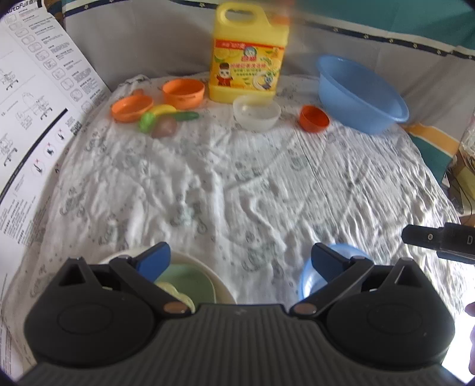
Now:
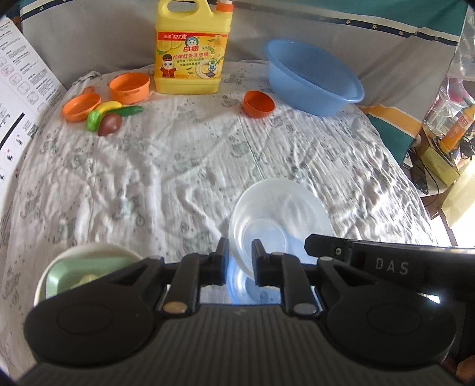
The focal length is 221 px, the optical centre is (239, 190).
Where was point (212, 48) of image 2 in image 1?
[270, 60]
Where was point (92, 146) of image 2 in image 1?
[146, 148]
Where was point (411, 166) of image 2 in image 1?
[448, 186]
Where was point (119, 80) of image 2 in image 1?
[173, 84]
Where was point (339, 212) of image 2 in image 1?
[391, 228]
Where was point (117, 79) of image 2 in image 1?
[170, 83]
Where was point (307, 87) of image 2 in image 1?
[359, 105]
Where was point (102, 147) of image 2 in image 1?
[157, 149]
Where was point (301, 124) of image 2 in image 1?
[352, 141]
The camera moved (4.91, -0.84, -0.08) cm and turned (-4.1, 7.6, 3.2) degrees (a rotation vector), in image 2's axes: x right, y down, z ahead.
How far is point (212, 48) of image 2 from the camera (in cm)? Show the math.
Same point in image 1: (270, 60)
Lens distortion: too large to triangulate
Depth by eye ≈ 37.0 cm
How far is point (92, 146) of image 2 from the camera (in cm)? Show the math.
Same point in image 1: (146, 148)
Lens distortion: too large to triangulate
Depth by eye ≈ 31.7 cm
